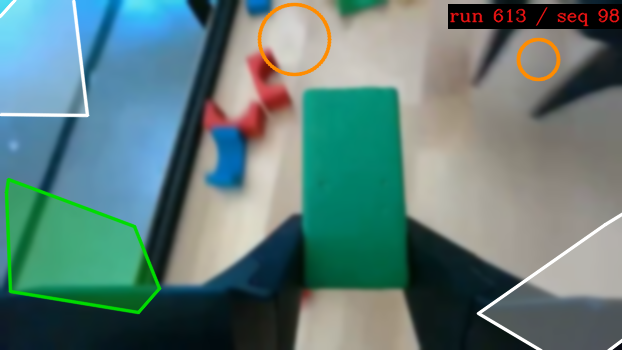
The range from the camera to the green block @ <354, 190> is 9cm.
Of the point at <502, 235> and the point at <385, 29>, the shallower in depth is the point at <502, 235>.
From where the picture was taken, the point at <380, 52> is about 34cm away.
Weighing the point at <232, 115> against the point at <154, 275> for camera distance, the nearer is the point at <154, 275>.
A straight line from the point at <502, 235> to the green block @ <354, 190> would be 25cm long.
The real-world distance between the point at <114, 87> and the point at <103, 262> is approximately 86cm.
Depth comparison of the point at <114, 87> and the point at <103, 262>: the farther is the point at <114, 87>.
